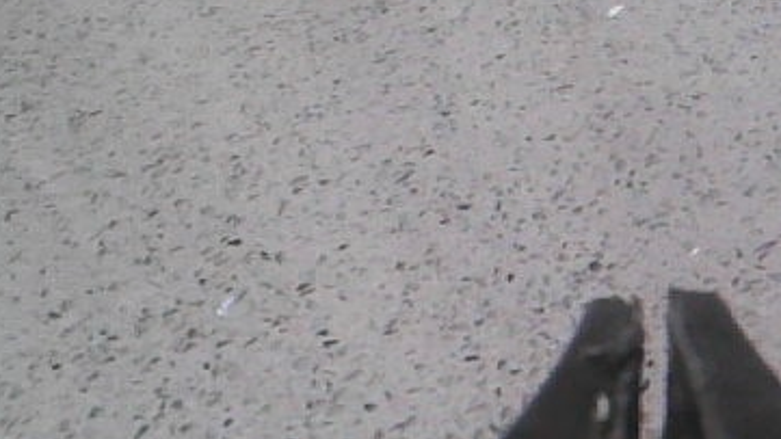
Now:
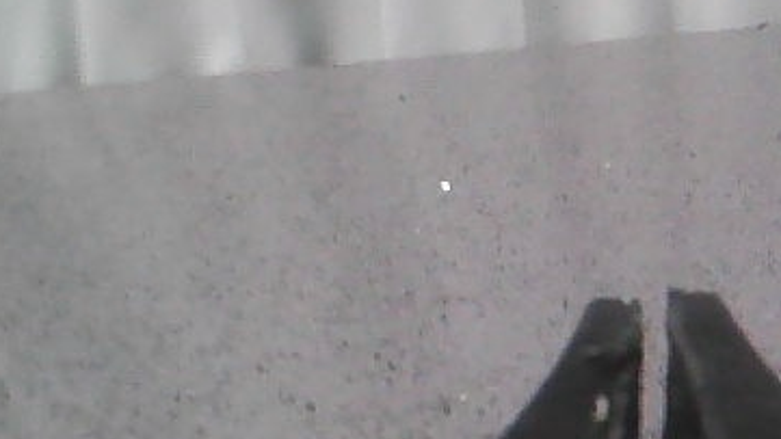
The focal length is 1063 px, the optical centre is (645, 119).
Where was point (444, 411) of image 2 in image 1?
[384, 14]
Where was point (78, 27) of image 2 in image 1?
out of view
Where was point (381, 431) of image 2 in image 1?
[315, 35]
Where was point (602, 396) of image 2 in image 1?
on the gripper
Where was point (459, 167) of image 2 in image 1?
out of view
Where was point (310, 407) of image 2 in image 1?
[236, 20]
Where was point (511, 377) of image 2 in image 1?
out of view
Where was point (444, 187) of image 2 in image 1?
out of view
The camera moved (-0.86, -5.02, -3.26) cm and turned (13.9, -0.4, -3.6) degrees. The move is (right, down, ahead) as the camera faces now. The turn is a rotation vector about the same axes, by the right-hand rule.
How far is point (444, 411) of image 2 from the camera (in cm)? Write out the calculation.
Same point in image 1: (384, 14)
Lens distortion: small
Corrected for the turn = (384, 14) rotated by (-13.9, 0.4, 3.6) degrees = (390, 257)
Shift in y = 257 - 411 = -154 px
Pixels from centre = 257 - 119 = 138 px
Depth = (focal length * move down - pixels from centre * move ahead) / shift = (1063 * (-5.02) - 138 * (-3.26)) / (-154) = (-5336.26 - (-449.88)) / (-154) = -4886.38 / (-154) = 31.7 cm
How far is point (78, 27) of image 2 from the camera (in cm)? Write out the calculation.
Same point in image 1: out of view, so can't triangulate
Estimated depth ≈ 66.3 cm
